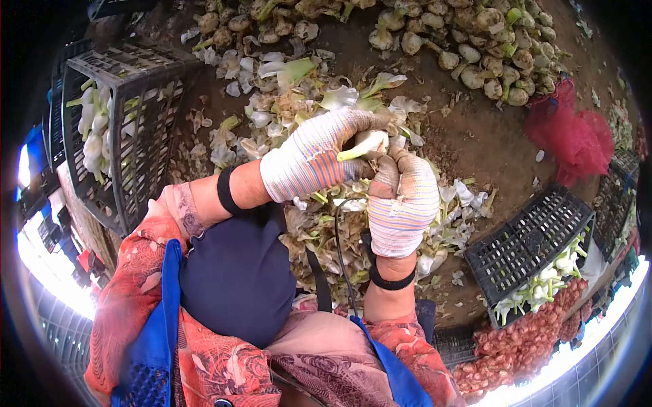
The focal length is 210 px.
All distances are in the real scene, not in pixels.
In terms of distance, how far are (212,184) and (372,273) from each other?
0.257 metres

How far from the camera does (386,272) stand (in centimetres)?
26.4

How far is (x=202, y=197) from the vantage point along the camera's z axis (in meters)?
0.230

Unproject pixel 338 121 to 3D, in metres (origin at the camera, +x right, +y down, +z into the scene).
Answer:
(0.003, -0.086, 0.192)

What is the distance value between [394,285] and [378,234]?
0.089 metres

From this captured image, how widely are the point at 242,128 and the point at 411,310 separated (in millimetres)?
530

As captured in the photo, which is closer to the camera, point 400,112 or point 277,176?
point 277,176

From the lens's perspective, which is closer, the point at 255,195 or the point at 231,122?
the point at 255,195

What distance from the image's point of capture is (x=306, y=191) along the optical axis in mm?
232

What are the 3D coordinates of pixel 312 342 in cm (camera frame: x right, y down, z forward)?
(-2.5, 14.7, 19.5)

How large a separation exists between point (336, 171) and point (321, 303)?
0.972 ft

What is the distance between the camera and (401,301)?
11.16 inches

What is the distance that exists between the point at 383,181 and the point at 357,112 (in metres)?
0.078

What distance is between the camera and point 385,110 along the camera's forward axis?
0.379 m

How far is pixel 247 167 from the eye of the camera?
22.9 cm

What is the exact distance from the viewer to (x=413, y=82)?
36.2 cm

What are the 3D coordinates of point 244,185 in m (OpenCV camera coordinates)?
(-0.108, -0.028, 0.229)

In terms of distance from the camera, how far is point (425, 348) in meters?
0.214

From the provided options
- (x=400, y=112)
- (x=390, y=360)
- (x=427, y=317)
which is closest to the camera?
(x=390, y=360)

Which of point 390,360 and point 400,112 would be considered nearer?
point 390,360

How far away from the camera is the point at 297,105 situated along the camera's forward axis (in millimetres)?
340

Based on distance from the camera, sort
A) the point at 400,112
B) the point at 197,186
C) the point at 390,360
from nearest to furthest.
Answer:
1. the point at 390,360
2. the point at 197,186
3. the point at 400,112

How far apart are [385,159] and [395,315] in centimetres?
23.9
